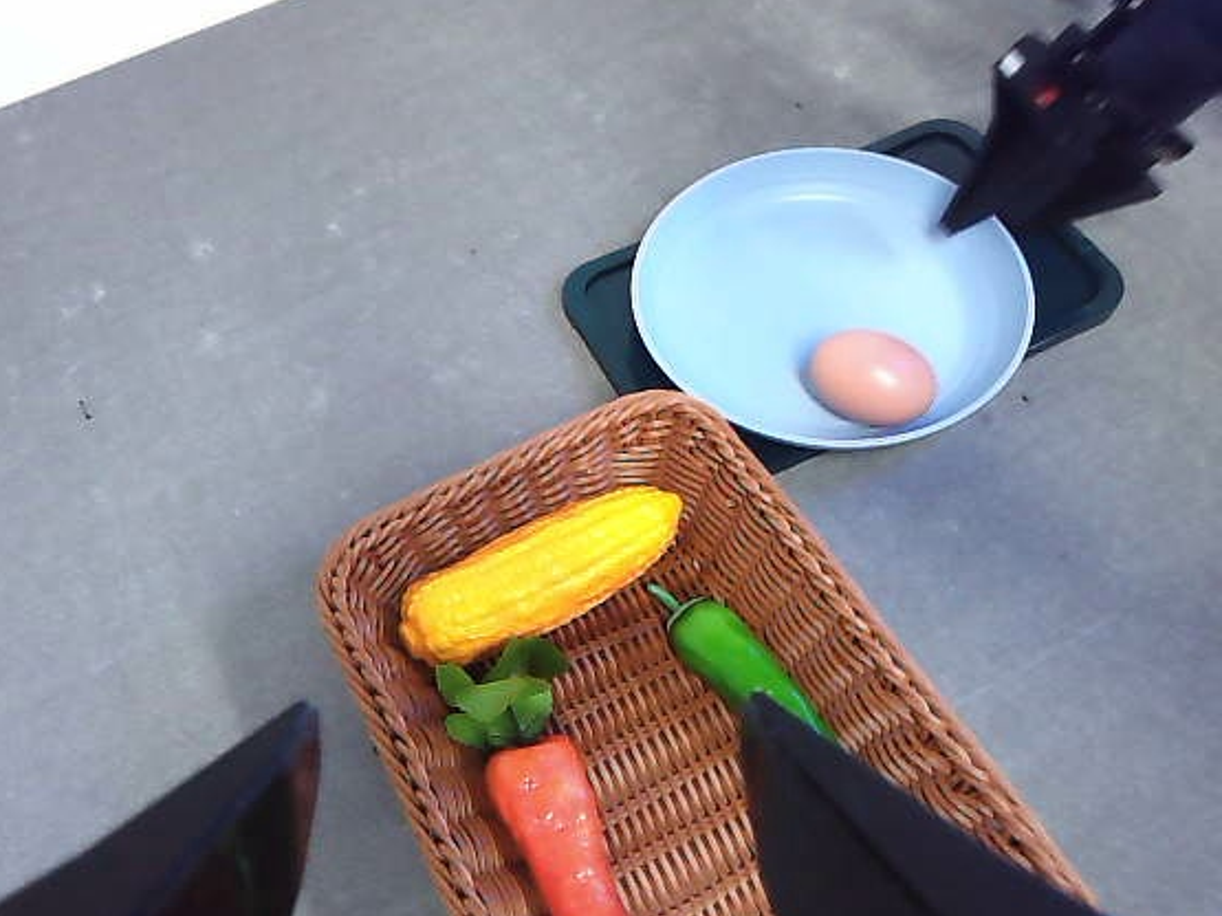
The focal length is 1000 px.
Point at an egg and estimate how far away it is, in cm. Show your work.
Position in the image: (870, 377)
Endpoints: (809, 362), (935, 393)
Size in the image = √((935 - 809)² + (393 - 362)²) = 130 px
Actual size ≈ 6.2 cm
Distance from the camera = focal length · actual size / size in the image = 1000 · 6.2 / 130 = 47.7 cm
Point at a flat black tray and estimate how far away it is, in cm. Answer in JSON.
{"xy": [1079, 287], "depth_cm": 55.4}
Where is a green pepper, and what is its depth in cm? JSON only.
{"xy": [738, 657], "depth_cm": 41.9}
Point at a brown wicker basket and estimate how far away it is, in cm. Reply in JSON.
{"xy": [357, 619], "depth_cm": 42.5}
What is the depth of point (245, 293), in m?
0.610
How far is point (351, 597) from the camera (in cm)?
43.1
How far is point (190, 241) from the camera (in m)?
0.637
